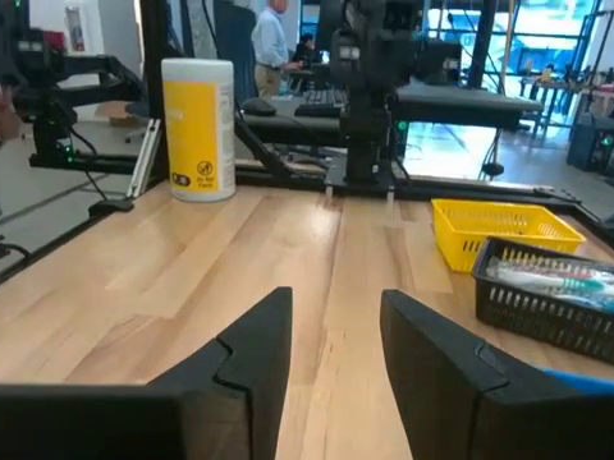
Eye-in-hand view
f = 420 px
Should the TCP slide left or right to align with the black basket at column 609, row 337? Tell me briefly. Pretty sure it's right.
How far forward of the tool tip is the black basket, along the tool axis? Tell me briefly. I'd say 7.6 in.
